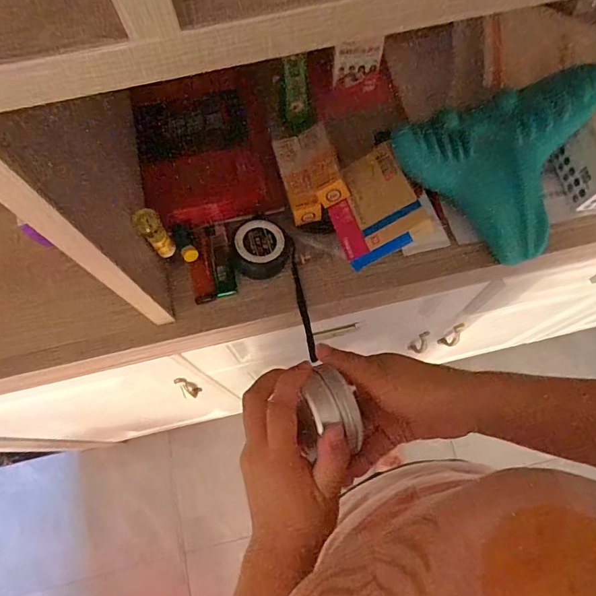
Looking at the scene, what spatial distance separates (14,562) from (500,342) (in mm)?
1466

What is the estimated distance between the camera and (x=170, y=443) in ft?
4.134

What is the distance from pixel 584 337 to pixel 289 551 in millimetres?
1219

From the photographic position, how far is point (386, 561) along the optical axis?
212 mm

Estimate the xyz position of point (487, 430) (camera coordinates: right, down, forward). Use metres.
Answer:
(0.136, 0.096, 0.317)

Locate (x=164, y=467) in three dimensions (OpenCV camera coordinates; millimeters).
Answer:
(-375, 477, 1243)

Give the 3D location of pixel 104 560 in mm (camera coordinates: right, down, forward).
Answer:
(-506, 685, 1153)

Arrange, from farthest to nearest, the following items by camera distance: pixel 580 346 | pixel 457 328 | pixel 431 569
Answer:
1. pixel 580 346
2. pixel 457 328
3. pixel 431 569

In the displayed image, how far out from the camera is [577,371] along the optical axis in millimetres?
1207

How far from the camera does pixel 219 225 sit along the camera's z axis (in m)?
0.489

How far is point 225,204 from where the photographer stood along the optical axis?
499 millimetres

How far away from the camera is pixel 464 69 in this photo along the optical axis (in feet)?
1.590

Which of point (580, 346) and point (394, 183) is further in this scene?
point (580, 346)

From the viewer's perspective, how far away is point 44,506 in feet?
4.140

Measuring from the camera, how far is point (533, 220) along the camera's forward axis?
0.447 meters

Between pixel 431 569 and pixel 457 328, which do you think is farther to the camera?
pixel 457 328

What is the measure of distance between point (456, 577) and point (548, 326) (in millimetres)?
1056

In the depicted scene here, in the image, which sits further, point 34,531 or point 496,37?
point 34,531

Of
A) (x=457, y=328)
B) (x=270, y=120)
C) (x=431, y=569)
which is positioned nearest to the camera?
(x=431, y=569)

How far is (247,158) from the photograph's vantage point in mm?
508

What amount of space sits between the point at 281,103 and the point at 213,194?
12.9 centimetres

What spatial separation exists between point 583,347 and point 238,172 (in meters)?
1.138

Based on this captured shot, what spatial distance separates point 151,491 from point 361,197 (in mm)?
1103
